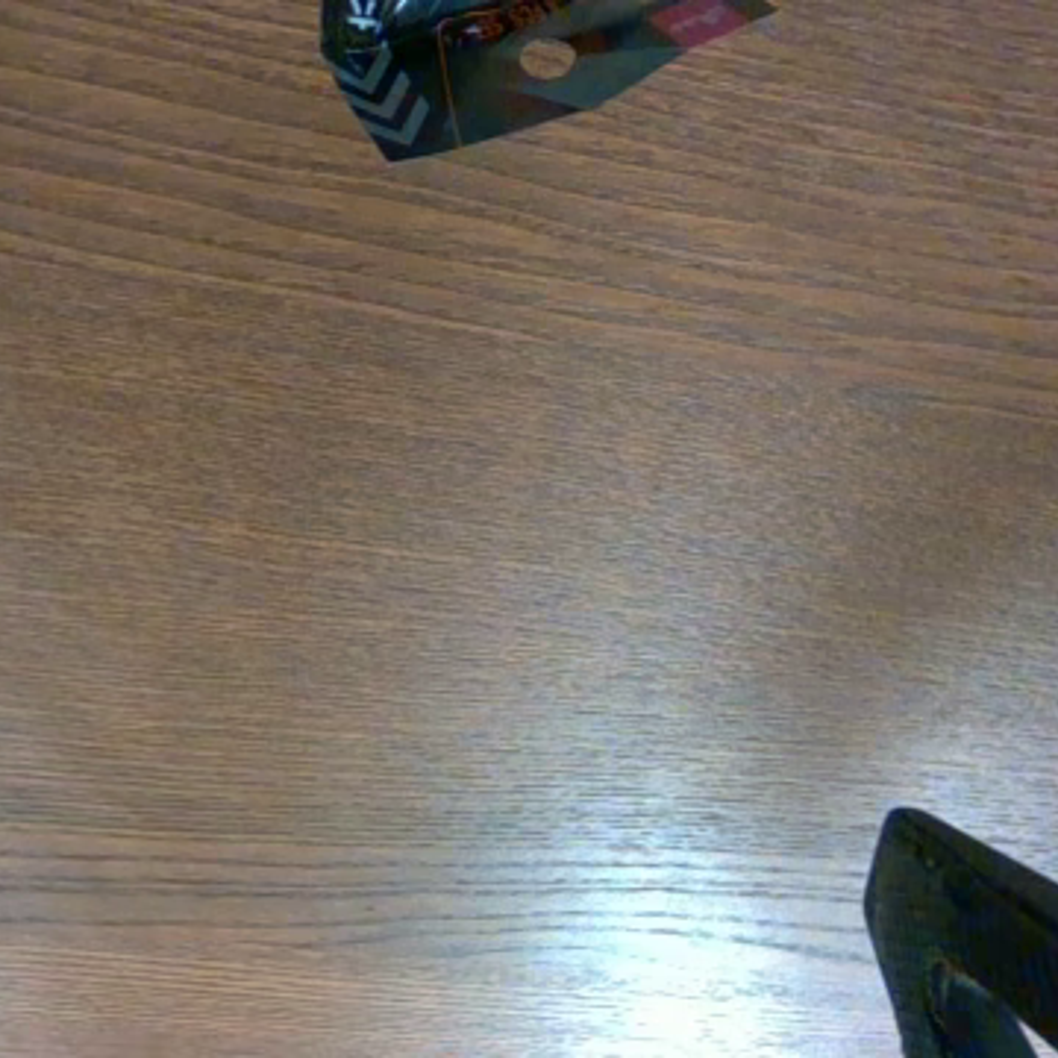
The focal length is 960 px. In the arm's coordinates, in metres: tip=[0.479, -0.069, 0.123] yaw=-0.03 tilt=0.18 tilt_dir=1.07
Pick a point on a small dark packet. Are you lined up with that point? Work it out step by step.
Small dark packet: pixel (442, 89)
Where the gripper would land: (359, 509)
Error right in the image ≈ 0.014 m
Error up in the image ≈ 0.085 m
Image right, in the arm's axes = (cos(yaw), sin(yaw)) = (cos(-0.03), sin(-0.03)) = (1.000, -0.030)
Image up, in the arm's axes = (-sin(yaw), cos(yaw)) = (0.030, 1.000)
Move = error right × image right + error up × image up = 0.014 × (1.000, -0.030) + 0.085 × (0.030, 1.000) = (0.017, 0.085) m
Target = tip + move = (0.479, -0.069) + (0.017, 0.085) = (0.496, 0.016) m
Length of the move = √(0.017² + 0.085²) = 0.087 m
Lined up (within 0.02 m)? 0.087 ≥ 0.02, so no
